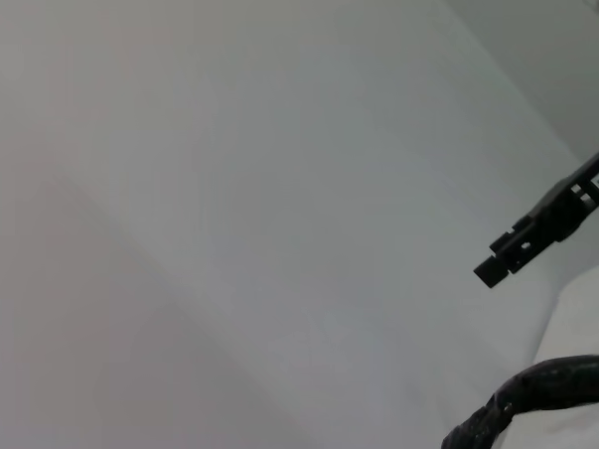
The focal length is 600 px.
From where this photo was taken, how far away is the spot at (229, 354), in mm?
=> 401 millimetres
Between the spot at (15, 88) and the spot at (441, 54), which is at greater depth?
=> the spot at (441, 54)
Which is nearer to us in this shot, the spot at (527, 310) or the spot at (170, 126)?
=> the spot at (170, 126)
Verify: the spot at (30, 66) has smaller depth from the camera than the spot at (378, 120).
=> yes
